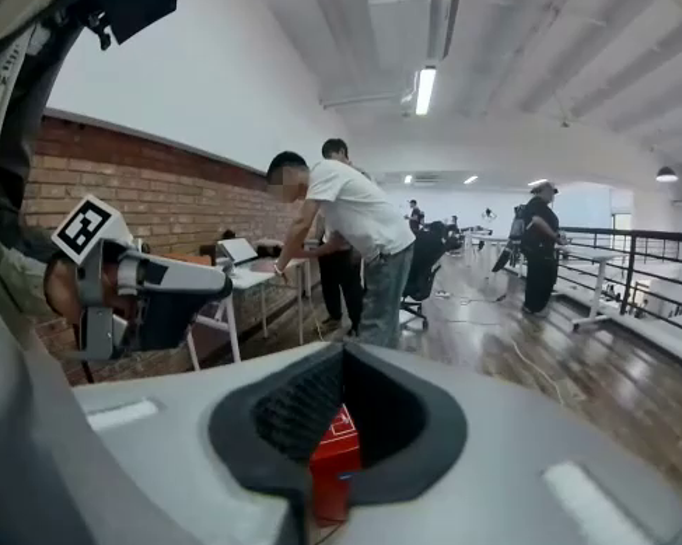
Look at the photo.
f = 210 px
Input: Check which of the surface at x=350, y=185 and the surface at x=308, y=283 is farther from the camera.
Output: surface at x=308, y=283
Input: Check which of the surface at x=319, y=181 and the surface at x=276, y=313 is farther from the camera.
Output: surface at x=276, y=313
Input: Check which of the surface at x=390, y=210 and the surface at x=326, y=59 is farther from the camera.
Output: surface at x=326, y=59
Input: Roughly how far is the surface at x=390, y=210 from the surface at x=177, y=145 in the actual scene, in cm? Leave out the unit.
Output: 123.1
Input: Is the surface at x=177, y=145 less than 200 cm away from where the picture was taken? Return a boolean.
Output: true
